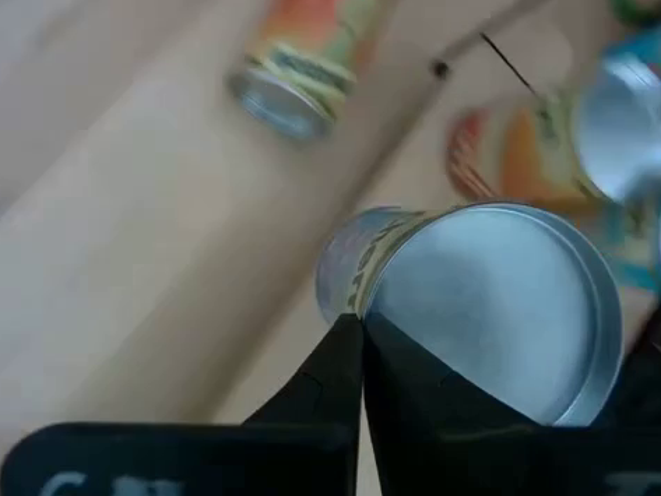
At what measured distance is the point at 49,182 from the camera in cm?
25.0

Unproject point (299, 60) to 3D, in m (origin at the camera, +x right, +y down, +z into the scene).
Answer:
(-0.016, -0.098, 0.237)

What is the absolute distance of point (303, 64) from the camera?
23.7 centimetres

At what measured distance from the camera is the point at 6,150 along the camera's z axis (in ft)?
0.790

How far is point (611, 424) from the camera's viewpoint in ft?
1.452

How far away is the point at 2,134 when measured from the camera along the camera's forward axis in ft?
0.786

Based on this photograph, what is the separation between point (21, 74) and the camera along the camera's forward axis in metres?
0.242

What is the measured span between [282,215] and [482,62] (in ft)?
0.558

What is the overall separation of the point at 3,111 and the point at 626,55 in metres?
0.462

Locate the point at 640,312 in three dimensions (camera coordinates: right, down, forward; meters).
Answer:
(0.308, 0.064, 0.455)

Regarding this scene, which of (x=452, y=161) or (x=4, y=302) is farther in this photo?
(x=452, y=161)

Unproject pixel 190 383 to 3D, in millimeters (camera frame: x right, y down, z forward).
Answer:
(-90, 87, 286)

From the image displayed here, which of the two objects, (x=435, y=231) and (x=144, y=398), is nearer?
(x=435, y=231)

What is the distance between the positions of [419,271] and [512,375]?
41 millimetres

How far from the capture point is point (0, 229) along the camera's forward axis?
0.242 m

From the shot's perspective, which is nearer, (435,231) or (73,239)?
(435,231)

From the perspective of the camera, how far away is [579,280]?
131 millimetres

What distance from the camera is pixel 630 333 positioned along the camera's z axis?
45.1 centimetres

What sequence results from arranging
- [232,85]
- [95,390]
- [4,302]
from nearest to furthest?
[4,302] < [95,390] < [232,85]

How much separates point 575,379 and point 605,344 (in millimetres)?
13

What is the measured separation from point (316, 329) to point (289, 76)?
0.142 metres

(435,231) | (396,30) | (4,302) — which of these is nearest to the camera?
(435,231)

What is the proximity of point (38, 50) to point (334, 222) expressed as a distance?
0.203 metres
